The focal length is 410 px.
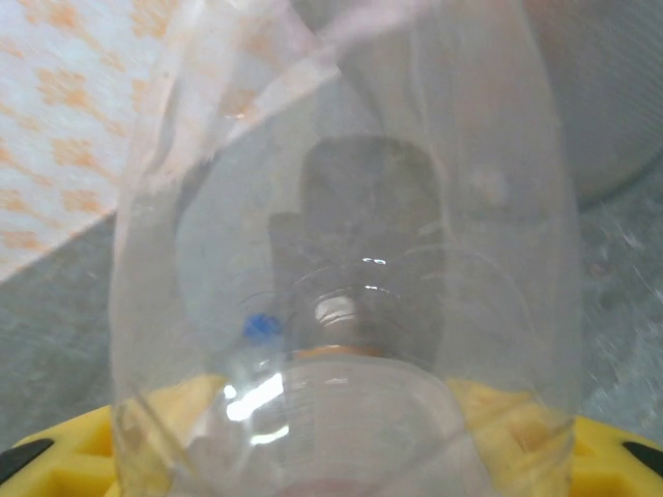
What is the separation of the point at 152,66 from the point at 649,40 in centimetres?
45.2

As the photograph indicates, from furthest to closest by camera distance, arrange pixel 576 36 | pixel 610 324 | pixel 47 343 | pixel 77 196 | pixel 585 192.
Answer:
pixel 77 196 > pixel 47 343 > pixel 585 192 > pixel 610 324 > pixel 576 36

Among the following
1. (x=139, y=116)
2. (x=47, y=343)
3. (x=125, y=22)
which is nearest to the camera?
(x=125, y=22)

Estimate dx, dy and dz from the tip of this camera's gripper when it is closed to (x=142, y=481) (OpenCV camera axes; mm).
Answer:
(-27, -2, -38)

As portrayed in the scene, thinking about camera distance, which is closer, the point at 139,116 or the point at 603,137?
the point at 603,137

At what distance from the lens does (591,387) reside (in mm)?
242

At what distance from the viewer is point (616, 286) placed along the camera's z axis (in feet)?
0.85

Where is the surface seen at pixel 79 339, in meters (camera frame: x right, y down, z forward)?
(-0.324, 0.119, 0.506)

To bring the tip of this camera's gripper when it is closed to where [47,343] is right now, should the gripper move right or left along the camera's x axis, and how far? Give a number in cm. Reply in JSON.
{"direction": "left", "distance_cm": 38.6}

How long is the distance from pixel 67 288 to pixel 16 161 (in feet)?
0.59

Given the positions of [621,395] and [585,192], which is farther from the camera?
[585,192]

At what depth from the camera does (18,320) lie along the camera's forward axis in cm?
59.9

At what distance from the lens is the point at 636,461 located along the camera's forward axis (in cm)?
5.9

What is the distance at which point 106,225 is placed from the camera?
597 mm

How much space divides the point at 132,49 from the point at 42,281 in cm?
39.6

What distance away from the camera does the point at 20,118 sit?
47.1 centimetres

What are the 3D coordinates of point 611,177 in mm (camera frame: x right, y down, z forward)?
(183, -45, 266)

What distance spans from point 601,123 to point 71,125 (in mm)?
546

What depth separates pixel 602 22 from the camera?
0.16 m

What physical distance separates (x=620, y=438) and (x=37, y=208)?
2.341 ft

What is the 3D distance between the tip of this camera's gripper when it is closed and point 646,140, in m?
0.27

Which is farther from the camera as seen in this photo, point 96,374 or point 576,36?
point 96,374

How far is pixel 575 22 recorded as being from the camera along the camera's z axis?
0.16 meters

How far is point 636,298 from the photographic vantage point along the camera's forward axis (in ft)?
0.82

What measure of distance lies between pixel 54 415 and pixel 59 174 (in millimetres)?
308

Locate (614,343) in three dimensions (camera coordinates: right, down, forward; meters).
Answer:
(0.171, 0.060, 0.246)

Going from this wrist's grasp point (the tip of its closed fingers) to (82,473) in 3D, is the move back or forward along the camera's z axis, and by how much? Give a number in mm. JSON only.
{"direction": "back", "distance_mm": 36}
